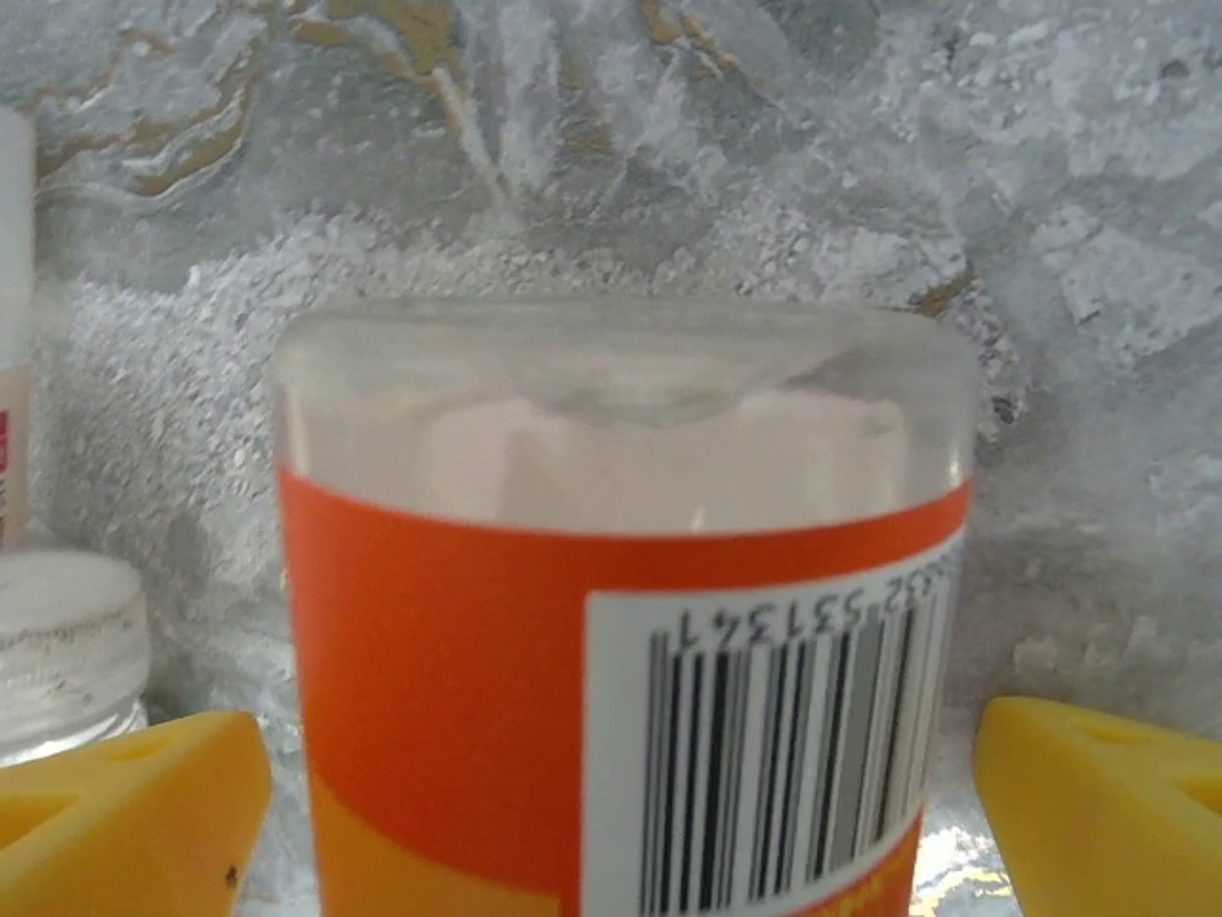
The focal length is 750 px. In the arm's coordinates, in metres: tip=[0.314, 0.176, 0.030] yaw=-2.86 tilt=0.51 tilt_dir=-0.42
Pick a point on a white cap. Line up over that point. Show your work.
White cap: at (67, 640)
Spot straight below the gripper: (667, 687)
Gap right in the image ~ -0.085 m
Gap up in the image ~ 0.007 m
Image right, in the arm's axes = (cos(yaw), sin(yaw)) = (cos(-2.86), sin(-2.86)) = (-0.961, -0.278)
Image up, in the arm's axes = (-sin(yaw), cos(yaw)) = (0.278, -0.961)
Move = gap right * image right + gap up * image up = -0.085 * (-0.961, -0.278) + 0.007 * (0.278, -0.961) = (0.084, 0.017) m
New position = tip + move = (0.314, 0.176) + (0.084, 0.017) = (0.398, 0.193) m
Length of the move = sqrt(0.084**2 + 0.017**2) = 0.086 m
Lined up already (within 0.02 m)? 0.086 >= 0.02, so no
